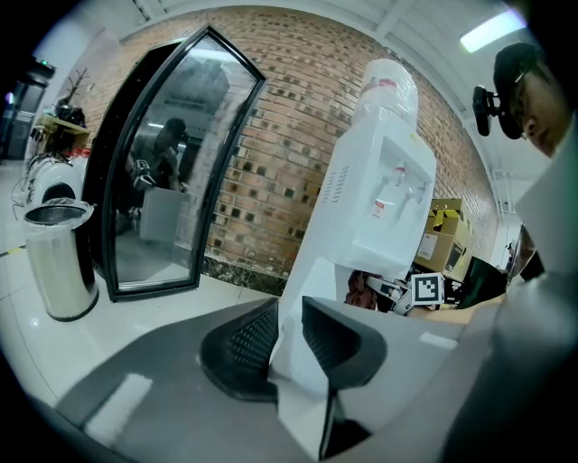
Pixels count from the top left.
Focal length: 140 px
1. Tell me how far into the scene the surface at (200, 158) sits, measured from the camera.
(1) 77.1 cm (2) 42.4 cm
2
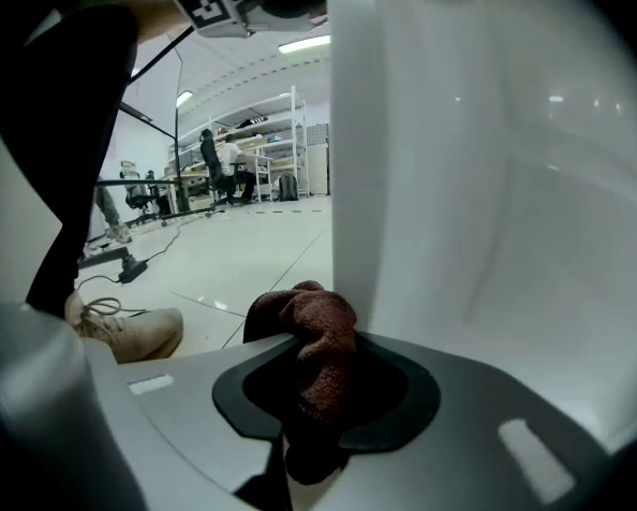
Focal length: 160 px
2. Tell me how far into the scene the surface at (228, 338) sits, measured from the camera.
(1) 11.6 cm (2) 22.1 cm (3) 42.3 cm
2
